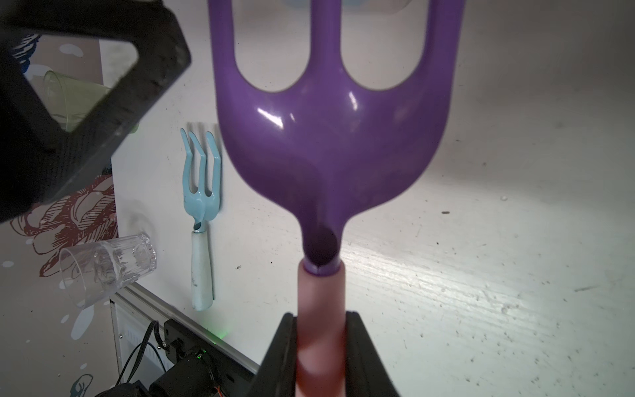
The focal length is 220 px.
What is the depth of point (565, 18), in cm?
12.7
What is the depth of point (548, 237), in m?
0.144
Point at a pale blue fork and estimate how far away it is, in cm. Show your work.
Position in the image: (201, 205)
Opposite edges: (200, 145), (207, 308)
Size in the image = √((207 - 200)² + (308 - 145)²) = 163 px
True size ≈ 19.9 cm
Depth = focal length × true size / size in the image = 220 × 19.9 / 163 = 26.9 cm
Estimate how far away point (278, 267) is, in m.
0.248
